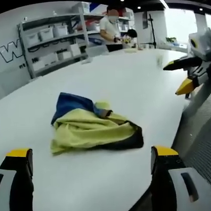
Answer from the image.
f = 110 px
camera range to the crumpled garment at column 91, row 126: 271 millimeters
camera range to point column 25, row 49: 1392 millimeters
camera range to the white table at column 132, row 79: 557 millimeters
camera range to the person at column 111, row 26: 1513 millimeters
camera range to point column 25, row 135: 295 millimeters
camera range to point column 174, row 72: 595 millimeters
